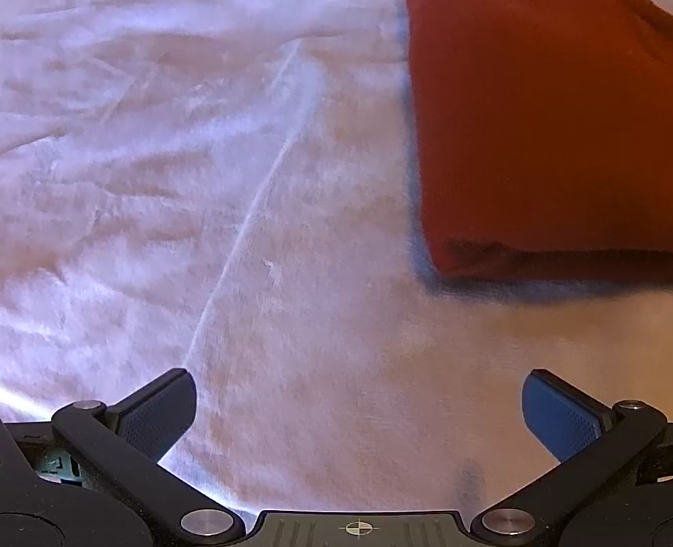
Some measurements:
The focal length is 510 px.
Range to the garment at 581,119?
21.7 cm

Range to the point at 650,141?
21.1 cm

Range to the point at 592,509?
6.1 cm

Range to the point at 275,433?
20.5 cm

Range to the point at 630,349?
21.2 cm

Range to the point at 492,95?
23.0 cm

